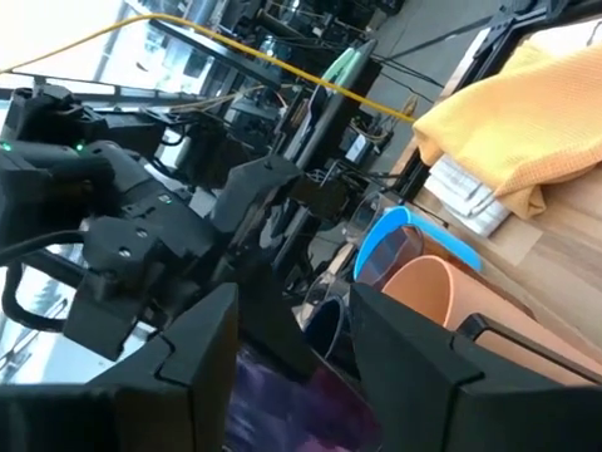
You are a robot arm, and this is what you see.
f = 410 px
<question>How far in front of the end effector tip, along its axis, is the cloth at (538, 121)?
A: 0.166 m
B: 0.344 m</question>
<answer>B</answer>
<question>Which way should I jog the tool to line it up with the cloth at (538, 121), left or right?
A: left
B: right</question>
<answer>B</answer>
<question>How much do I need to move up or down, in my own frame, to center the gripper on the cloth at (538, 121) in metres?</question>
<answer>0.013 m up.</answer>
